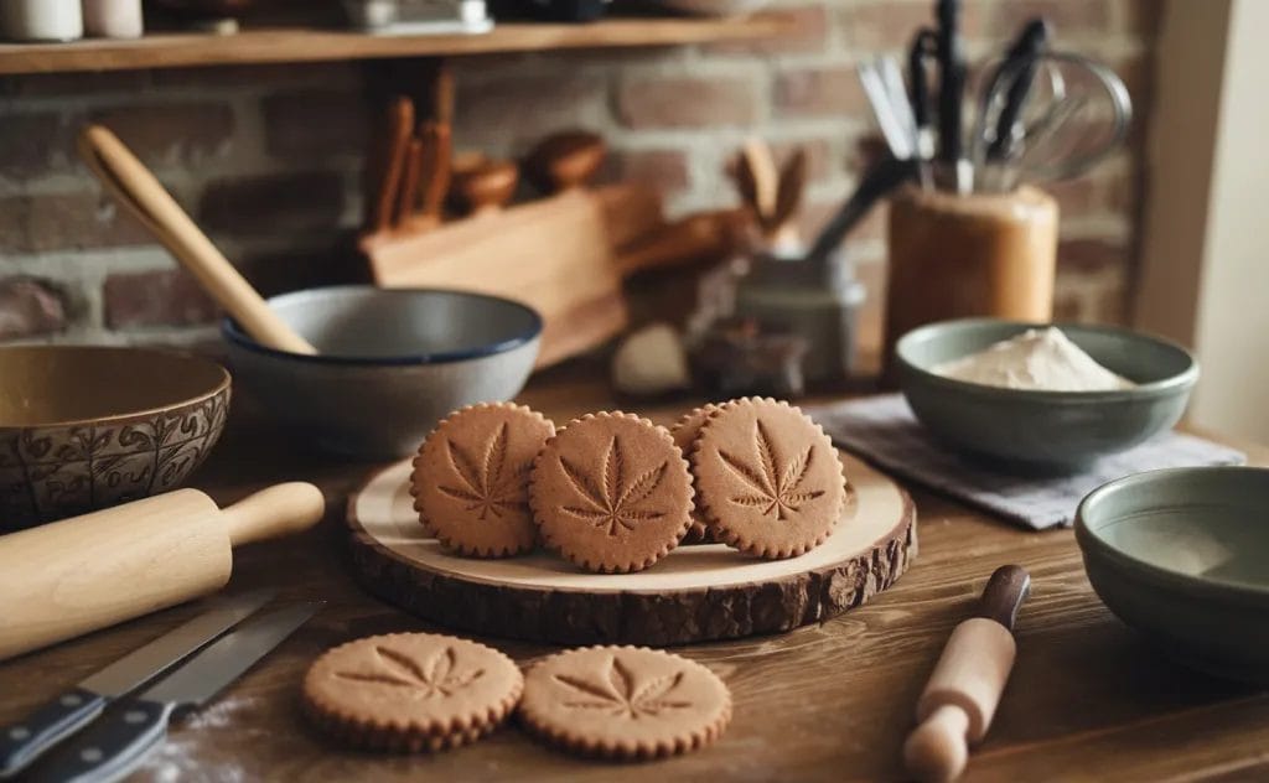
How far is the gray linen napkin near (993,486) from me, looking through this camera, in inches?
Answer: 53.5 in from the camera.
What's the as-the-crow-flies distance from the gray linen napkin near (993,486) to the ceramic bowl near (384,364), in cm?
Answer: ~37.7 cm
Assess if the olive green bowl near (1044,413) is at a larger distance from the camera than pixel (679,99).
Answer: no
